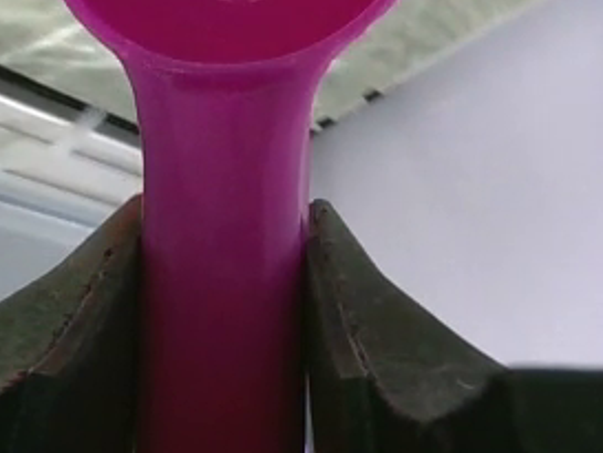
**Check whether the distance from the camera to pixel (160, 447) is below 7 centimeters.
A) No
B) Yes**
A

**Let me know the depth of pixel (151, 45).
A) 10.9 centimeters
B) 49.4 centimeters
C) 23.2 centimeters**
A

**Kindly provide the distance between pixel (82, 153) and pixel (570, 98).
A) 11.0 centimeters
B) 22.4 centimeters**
B

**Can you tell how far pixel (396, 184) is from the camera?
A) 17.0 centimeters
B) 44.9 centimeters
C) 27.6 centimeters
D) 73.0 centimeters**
B

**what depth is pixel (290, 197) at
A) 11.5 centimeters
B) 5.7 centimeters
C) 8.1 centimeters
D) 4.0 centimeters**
A

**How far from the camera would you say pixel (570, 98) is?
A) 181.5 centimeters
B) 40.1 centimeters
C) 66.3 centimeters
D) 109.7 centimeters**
B

